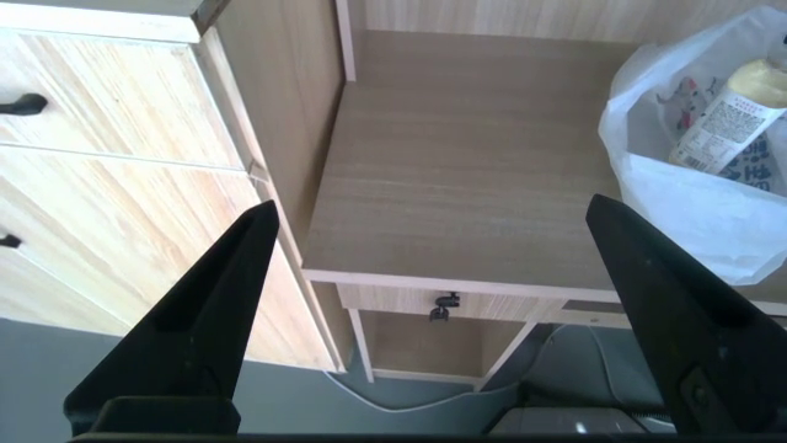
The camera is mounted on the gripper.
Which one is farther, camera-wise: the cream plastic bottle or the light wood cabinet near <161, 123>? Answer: the cream plastic bottle
